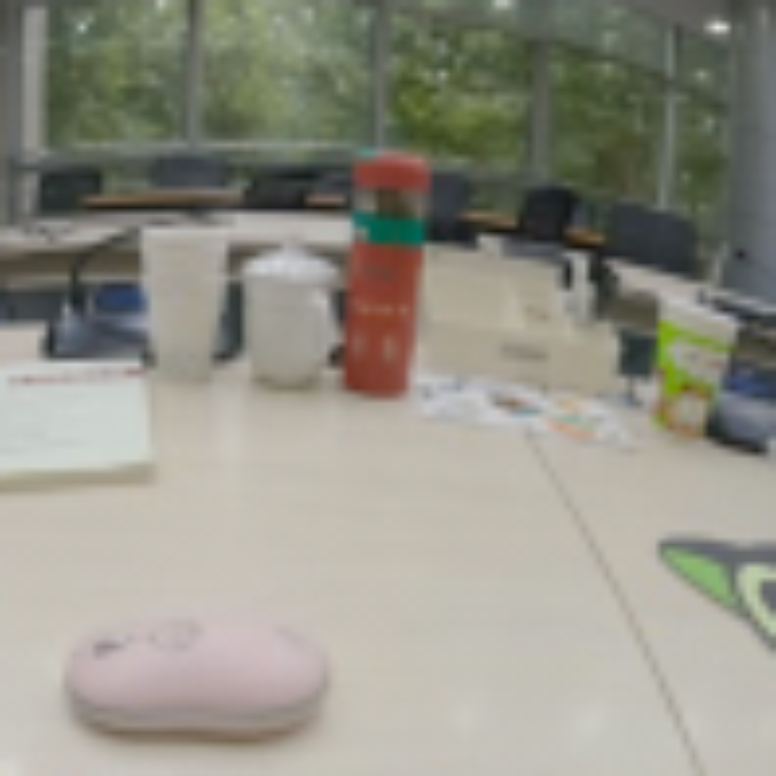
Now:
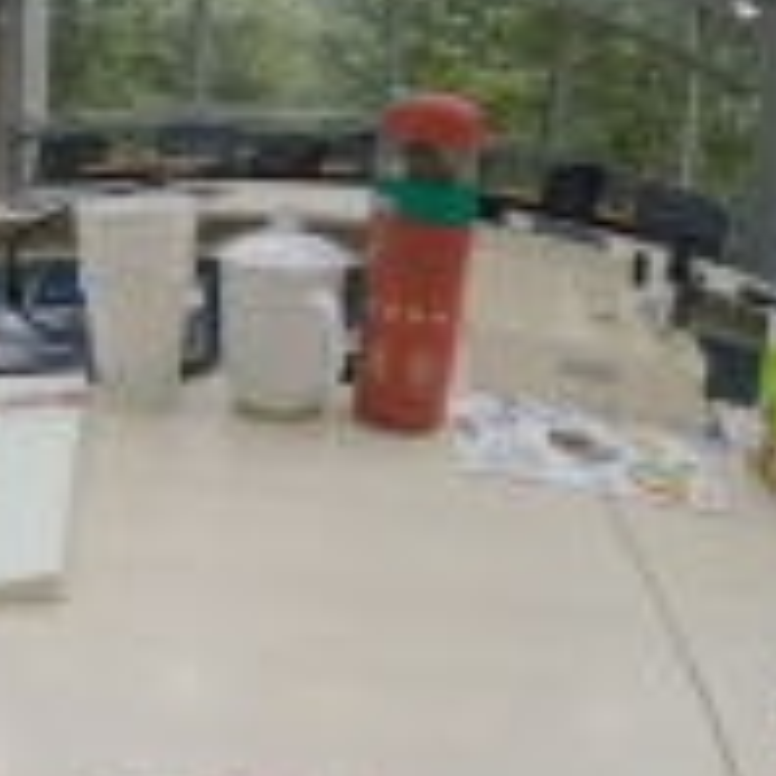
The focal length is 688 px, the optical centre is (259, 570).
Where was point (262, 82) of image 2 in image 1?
[249, 113]
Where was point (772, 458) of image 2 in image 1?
[667, 407]
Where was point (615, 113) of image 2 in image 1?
[598, 135]
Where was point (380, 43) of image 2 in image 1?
[365, 73]
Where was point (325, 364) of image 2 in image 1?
[320, 346]
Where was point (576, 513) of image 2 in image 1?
[502, 442]
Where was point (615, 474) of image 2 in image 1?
[538, 421]
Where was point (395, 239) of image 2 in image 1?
[369, 258]
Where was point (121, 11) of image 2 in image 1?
[112, 43]
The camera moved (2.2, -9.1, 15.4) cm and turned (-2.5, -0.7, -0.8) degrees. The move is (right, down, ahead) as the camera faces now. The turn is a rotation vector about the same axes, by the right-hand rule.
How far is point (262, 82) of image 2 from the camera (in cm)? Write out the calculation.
Match in image 1: (249, 113)
Lens distortion: too large to triangulate
Estimated depth ~ 400.1 cm
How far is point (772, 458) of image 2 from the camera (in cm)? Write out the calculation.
Match in image 1: (667, 407)
Lens distortion: too large to triangulate
Estimated depth ~ 39.7 cm
